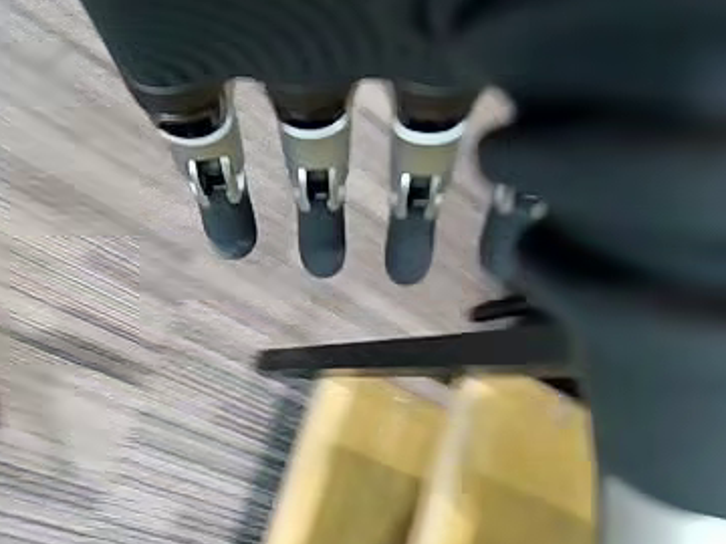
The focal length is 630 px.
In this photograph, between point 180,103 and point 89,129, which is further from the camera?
point 89,129

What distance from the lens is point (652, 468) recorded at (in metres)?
0.06

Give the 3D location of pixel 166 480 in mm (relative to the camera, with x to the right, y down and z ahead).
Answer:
(-183, 196, 579)

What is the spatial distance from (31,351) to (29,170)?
0.492 ft

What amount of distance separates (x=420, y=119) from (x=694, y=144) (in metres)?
0.09

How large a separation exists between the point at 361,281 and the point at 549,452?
34.2cm

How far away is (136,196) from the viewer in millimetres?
603

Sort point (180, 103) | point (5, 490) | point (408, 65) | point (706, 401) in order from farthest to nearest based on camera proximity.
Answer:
point (5, 490), point (180, 103), point (408, 65), point (706, 401)

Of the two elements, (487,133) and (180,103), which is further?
(180,103)

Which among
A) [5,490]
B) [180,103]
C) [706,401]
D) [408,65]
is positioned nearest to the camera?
[706,401]

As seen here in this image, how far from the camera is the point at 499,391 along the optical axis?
0.41 metres

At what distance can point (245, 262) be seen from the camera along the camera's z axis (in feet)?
2.13

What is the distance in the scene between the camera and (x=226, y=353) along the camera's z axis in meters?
0.62

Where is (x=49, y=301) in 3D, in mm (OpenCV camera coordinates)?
(-262, 28, 554)

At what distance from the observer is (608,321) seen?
59 mm

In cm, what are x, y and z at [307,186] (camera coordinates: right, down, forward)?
(-1.5, -2.3, 18.1)

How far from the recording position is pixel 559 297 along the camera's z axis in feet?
0.21

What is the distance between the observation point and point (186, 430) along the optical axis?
595 millimetres

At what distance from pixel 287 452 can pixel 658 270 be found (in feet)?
2.06

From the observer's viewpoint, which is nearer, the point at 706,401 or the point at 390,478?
the point at 706,401

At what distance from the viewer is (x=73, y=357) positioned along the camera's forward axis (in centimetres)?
55.6

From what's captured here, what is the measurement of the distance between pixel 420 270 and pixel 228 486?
49.9cm

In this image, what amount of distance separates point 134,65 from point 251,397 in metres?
0.57
